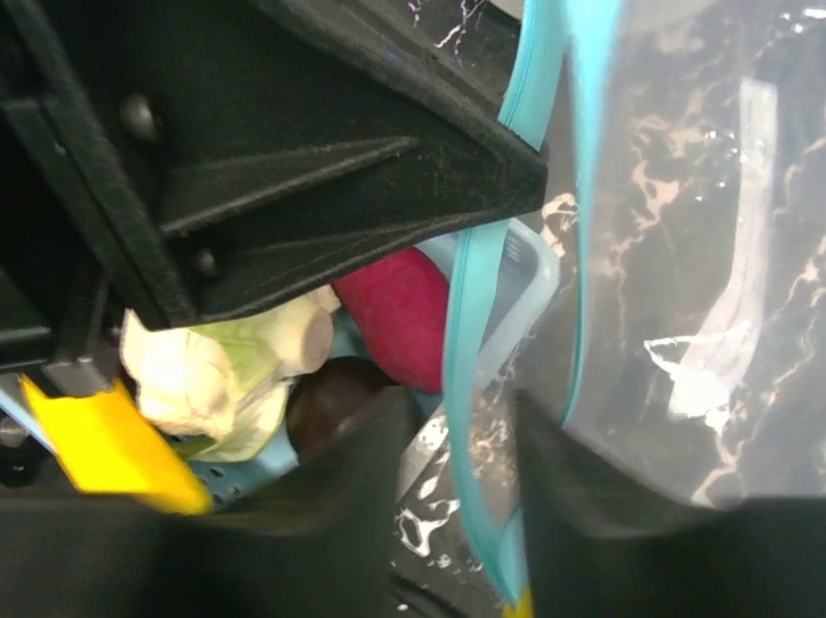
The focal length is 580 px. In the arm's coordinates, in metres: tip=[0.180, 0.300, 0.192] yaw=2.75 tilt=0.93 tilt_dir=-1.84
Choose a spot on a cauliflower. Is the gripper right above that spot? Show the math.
Cauliflower: at (221, 364)
Where the gripper would land: (492, 381)
Error right in the image ~ -0.109 m
Error up in the image ~ 0.007 m
Image right, in the arm's axes = (cos(yaw), sin(yaw)) = (cos(2.75), sin(2.75)) = (-0.924, 0.382)
Image up, in the arm's axes = (-sin(yaw), cos(yaw)) = (-0.382, -0.924)
Move = error right * image right + error up * image up = -0.109 * (-0.924, 0.382) + 0.007 * (-0.382, -0.924) = (0.098, -0.048) m
Target = tip + move = (0.180, 0.300) + (0.098, -0.048) = (0.278, 0.252) m
Length of the move = sqrt(0.098**2 + (-0.048)**2) = 0.109 m
Lined up (within 0.02 m)? 0.109 >= 0.02, so no
